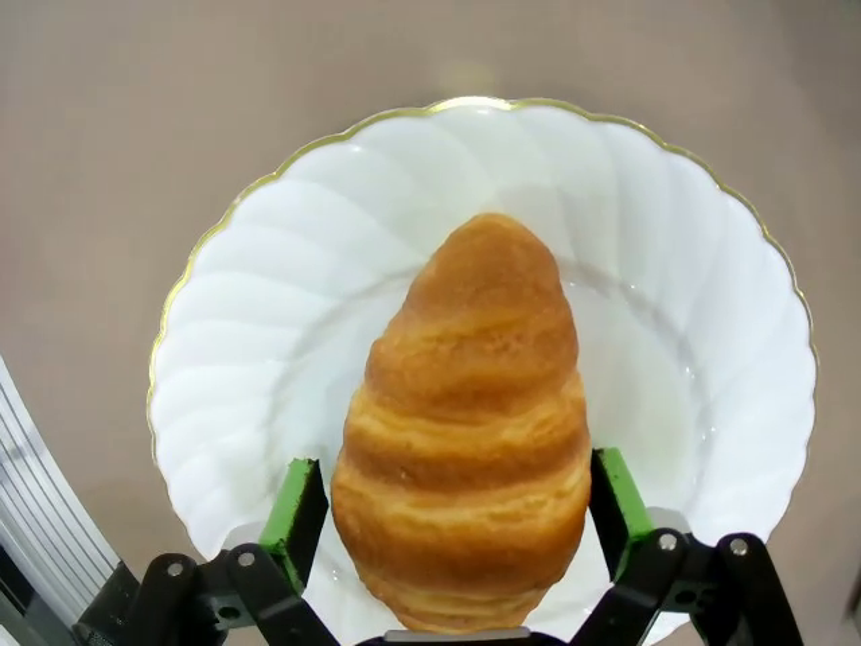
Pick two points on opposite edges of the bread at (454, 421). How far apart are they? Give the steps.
Physical span ≈ 5.9 cm
Edges: (351, 401), (591, 449)
Span in pixels = √((591 - 351)² + (449 - 401)²) = 245 px
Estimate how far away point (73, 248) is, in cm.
13.6
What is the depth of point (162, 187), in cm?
12.8
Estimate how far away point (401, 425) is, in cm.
10.7
